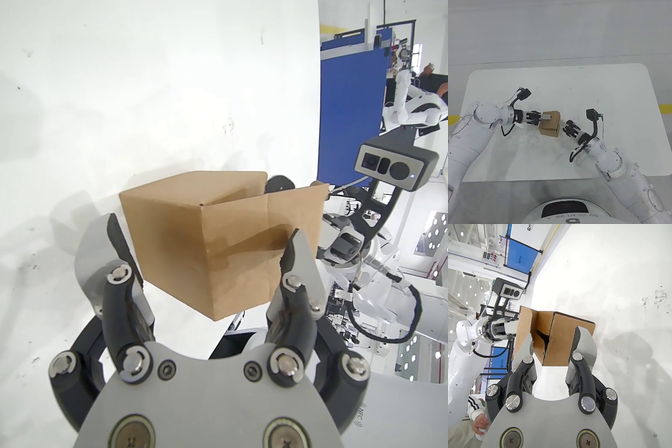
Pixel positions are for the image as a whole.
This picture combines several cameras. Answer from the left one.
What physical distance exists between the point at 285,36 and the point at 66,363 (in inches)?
17.68

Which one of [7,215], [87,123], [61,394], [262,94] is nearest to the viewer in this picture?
[61,394]

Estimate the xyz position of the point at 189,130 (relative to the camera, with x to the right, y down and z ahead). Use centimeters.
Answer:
(-3.2, -8.9, 19.2)

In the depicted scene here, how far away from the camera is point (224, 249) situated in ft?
0.37

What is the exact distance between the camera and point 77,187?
0.12 meters

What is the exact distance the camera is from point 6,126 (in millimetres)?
88

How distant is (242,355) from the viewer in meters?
0.06

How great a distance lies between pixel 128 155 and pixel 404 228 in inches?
294.19

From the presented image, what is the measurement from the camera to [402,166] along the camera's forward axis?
0.20m

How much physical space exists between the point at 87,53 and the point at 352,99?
1.11 m

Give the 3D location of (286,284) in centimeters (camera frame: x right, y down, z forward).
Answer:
(2.7, 2.6, 9.0)

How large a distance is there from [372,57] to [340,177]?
1.791 ft

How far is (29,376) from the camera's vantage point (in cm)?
10.8

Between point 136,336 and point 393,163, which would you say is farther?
point 393,163

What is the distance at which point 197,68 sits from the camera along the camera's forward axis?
18.6cm

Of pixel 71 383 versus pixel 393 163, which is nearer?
pixel 71 383

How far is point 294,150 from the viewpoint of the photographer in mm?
430
